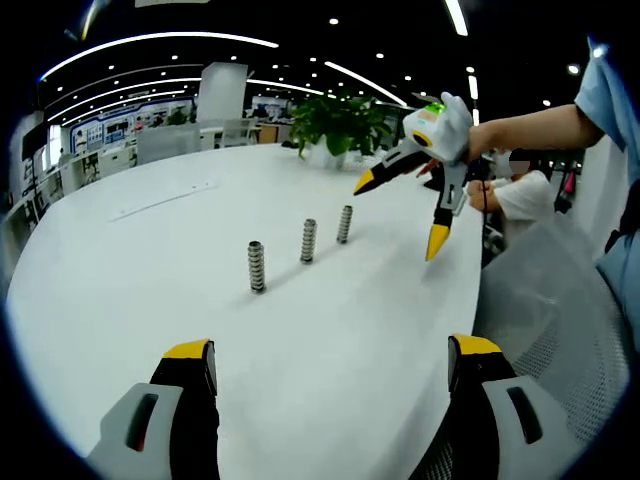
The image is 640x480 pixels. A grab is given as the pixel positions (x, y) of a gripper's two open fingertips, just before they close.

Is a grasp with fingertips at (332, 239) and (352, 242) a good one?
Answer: No

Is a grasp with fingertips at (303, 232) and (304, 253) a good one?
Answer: Yes

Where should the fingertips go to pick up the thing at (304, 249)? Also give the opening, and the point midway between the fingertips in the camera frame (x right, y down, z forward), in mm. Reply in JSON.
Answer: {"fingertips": [[297, 240], [319, 244]], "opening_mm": 27, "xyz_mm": [-25, 0, 262]}

